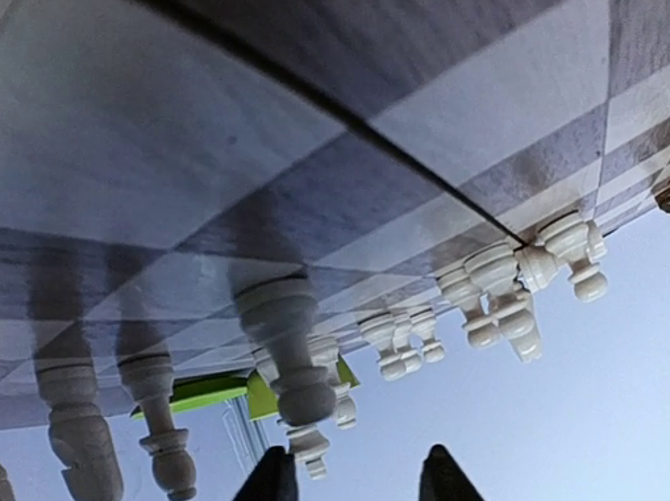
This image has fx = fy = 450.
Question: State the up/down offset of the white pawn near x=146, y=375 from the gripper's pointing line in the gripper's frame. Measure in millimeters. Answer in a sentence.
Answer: Shift 7 mm up to line up.

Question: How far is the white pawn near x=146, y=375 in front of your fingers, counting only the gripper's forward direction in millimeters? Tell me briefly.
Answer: About 20 mm.

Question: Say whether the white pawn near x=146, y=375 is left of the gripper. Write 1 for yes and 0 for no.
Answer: 1

